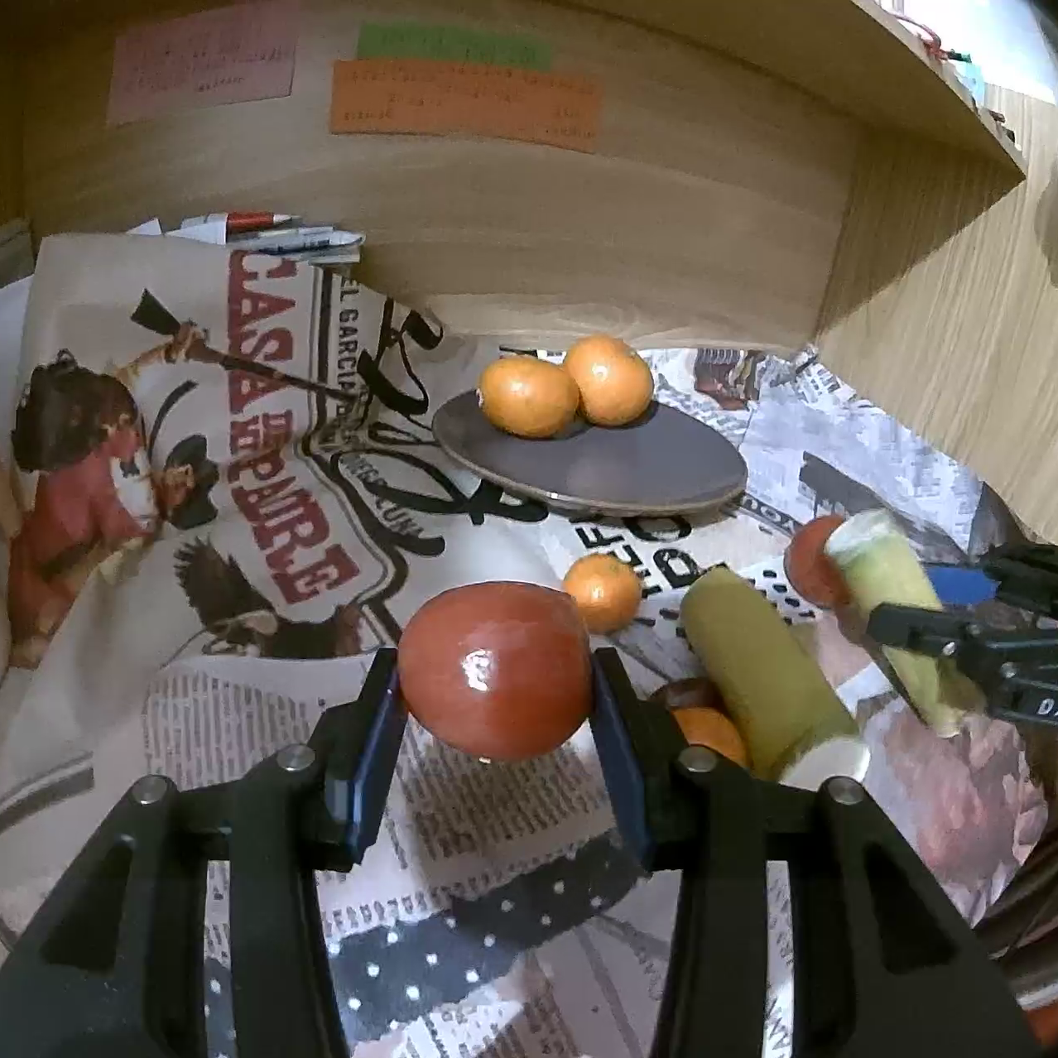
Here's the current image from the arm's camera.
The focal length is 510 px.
In reality, the red tomato at [495, 670] is 4.0 centimeters wide.
Ranking the loose tangerine at [603, 591] and the wooden shelf at [582, 214] by depth, the farther comes out as the wooden shelf.
Between the red tomato at [495, 670] and the dark plate at [590, 463], the one closer to the camera is the red tomato.
